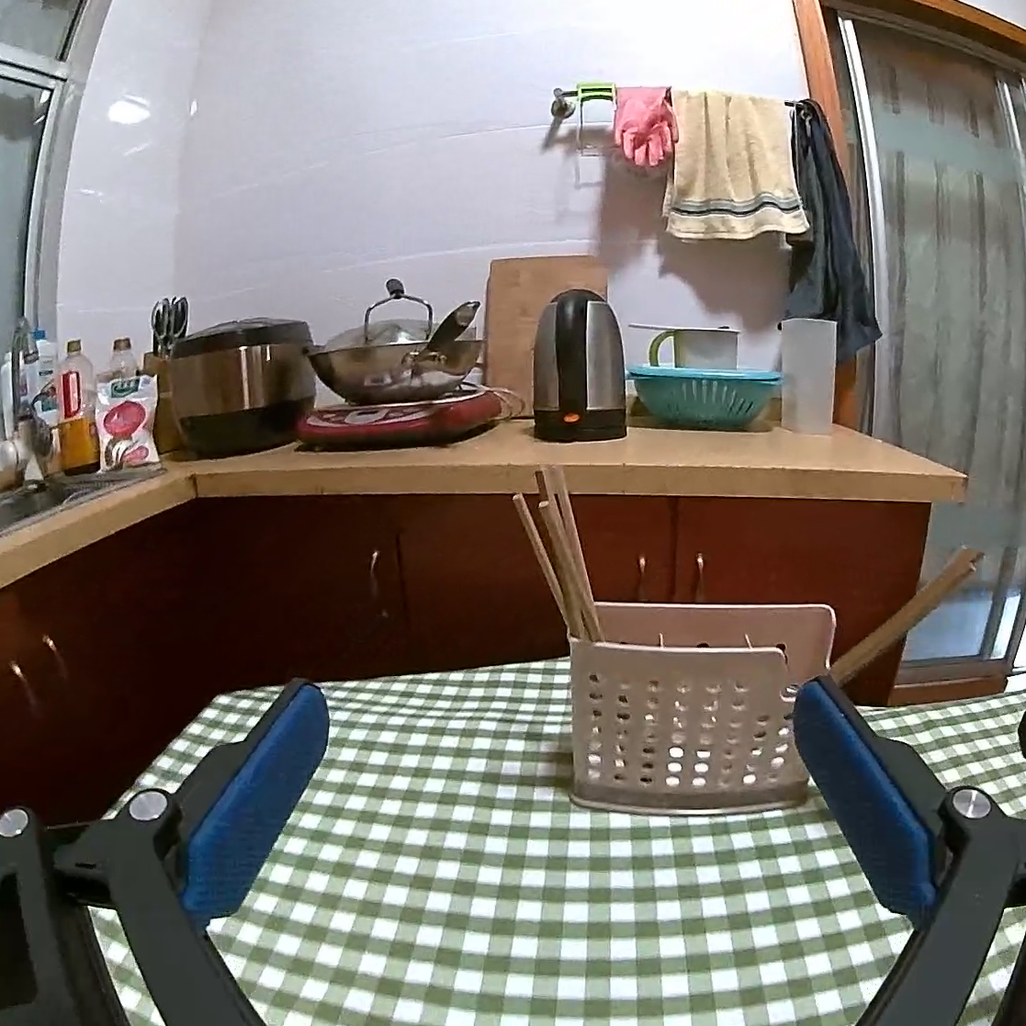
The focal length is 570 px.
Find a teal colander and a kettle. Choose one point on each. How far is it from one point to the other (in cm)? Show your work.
Teal colander: at (718, 400), depth ≈ 93.1 cm
Kettle: at (580, 350), depth ≈ 79.7 cm
Offset across the image ≈ 24.5 cm
Depth offset = 93.1 − 79.7 = 13.4 cm
Distance = √(offset across the image² + depth offset²) = √(24.5² + 13.4²) = 27.9 cm
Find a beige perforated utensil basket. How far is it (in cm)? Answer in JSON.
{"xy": [682, 706], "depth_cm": 34.7}
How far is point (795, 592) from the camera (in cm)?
71.3
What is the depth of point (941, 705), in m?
0.457
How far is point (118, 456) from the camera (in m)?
0.825
